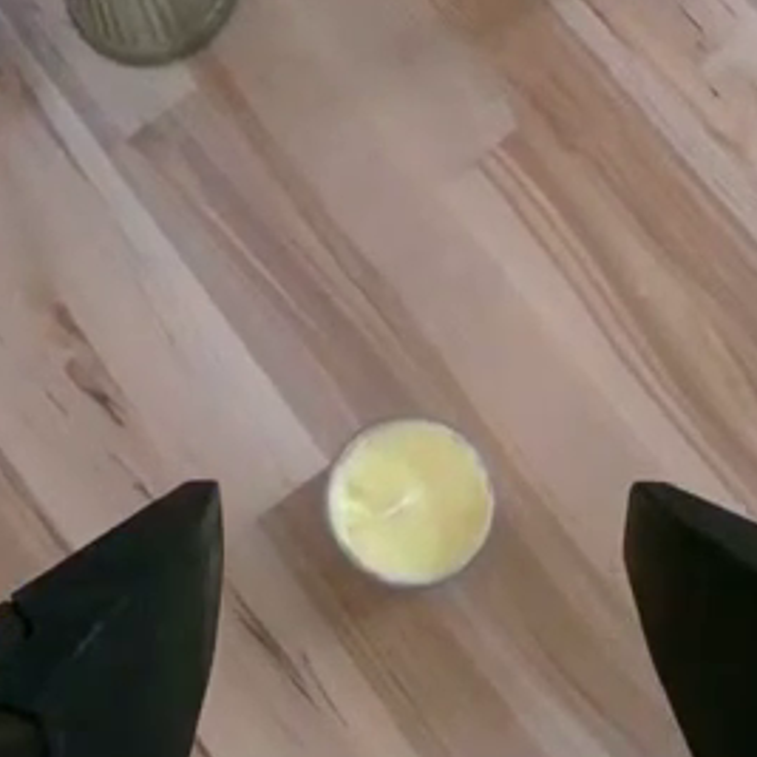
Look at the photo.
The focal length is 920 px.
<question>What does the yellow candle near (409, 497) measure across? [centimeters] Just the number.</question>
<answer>4.9</answer>
